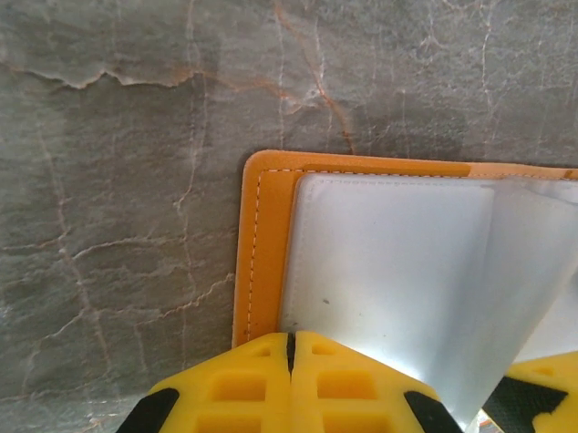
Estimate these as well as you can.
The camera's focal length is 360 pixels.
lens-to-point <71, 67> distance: 0.062 m.
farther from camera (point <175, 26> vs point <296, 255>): Point <296, 255>.
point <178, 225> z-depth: 0.078 m.
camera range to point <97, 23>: 0.061 m.
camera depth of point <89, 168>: 0.068 m.
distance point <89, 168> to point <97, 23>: 0.026 m.
